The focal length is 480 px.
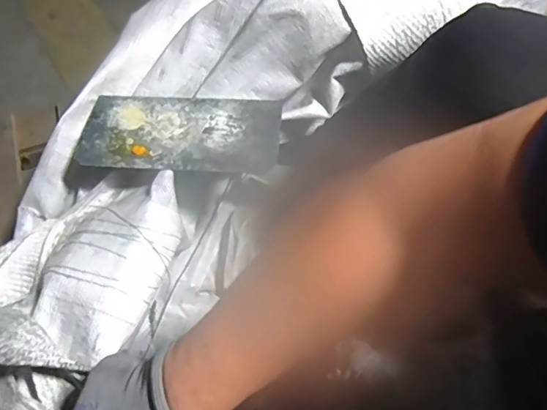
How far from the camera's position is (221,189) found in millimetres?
738

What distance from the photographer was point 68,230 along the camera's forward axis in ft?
1.89

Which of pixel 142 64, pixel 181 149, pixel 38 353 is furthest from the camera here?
pixel 142 64

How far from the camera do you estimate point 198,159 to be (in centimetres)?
54.7

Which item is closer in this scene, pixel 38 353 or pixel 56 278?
pixel 38 353

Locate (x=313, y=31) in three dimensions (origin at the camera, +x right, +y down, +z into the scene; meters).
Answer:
(0.044, -0.190, 0.534)

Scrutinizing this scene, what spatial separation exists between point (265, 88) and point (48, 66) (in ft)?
1.67

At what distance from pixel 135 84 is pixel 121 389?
0.42 m

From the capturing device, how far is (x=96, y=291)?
47.9 cm

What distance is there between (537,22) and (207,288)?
20.46 inches

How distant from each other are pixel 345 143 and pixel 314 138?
0.04 m

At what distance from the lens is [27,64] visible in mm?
883

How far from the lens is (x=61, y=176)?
0.60 m

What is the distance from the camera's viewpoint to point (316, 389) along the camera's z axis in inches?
26.90

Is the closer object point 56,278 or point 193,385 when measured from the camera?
point 193,385

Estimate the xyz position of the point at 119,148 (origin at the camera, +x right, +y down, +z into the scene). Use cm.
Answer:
(-17.9, -6.5, 55.8)

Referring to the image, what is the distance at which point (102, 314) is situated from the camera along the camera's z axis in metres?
0.47

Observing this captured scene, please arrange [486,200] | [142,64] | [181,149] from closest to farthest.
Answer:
[486,200], [181,149], [142,64]

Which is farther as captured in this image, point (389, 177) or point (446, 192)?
point (389, 177)

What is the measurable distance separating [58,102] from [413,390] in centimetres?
75.7

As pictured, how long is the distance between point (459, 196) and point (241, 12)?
0.44 m

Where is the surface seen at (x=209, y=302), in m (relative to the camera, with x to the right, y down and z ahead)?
(-0.095, 0.142, 0.708)

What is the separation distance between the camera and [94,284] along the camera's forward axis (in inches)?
19.03
